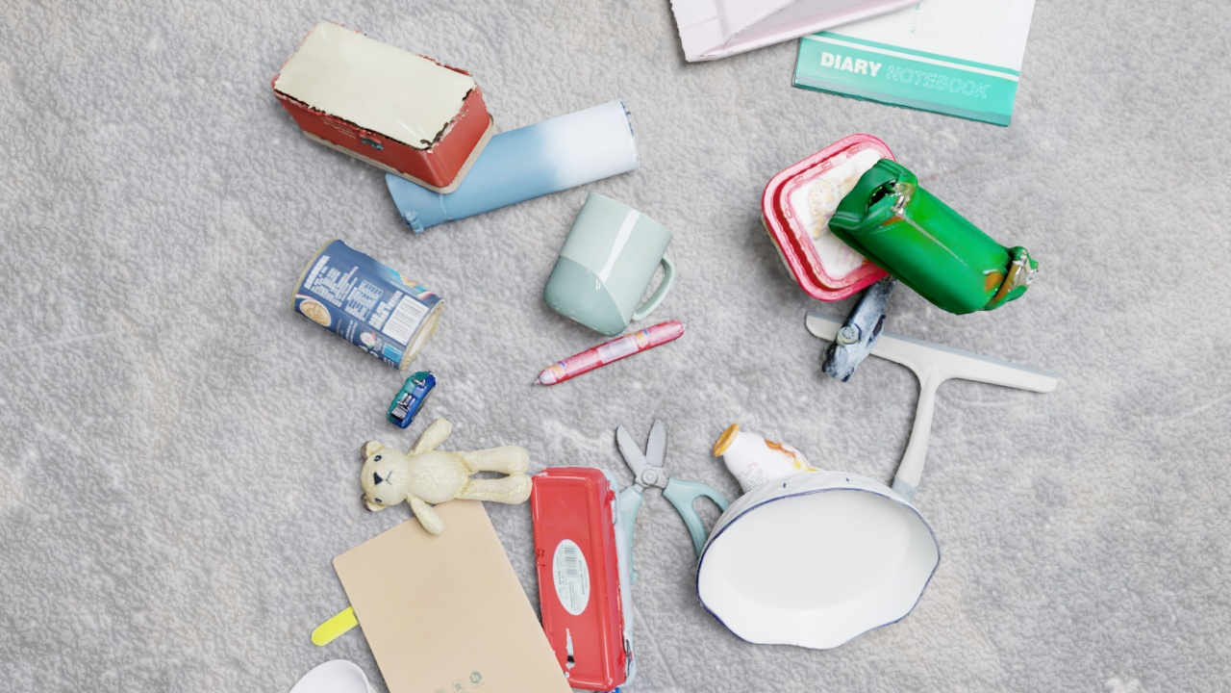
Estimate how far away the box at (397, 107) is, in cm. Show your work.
Edge pixels: (284, 63), (485, 147)
Real size ≈ 18.1 cm
Size in the image = √((485 − 284)² + (147 − 63)²) = 218 px
Focal length ≈ 880 px
Distance from the camera = focal length × real size / size in the image = 880 × 18.1 / 218 = 73.1 cm
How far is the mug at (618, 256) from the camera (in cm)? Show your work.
Edge pixels: (642, 213), (586, 326)
Real size ≈ 11.3 cm
Size in the image = √((642 − 586)² + (326 − 213)²) = 126 px
Distance from the camera = focal length × real size / size in the image = 880 × 11.3 / 126 = 78.9 cm
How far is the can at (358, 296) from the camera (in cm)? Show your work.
Edge pixels: (304, 267), (428, 338)
Real size ≈ 12.5 cm
Size in the image = √((428 − 304)² + (338 − 267)²) = 143 px
Distance from the camera = focal length × real size / size in the image = 880 × 12.5 / 143 = 76.9 cm
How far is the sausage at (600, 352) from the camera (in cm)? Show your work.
Edge pixels: (535, 380), (683, 324)
Real size ≈ 14.5 cm
Size in the image = √((683 − 535)² + (380 − 324)²) = 158 px
Distance from the camera = focal length × real size / size in the image = 880 × 14.5 / 158 = 80.8 cm
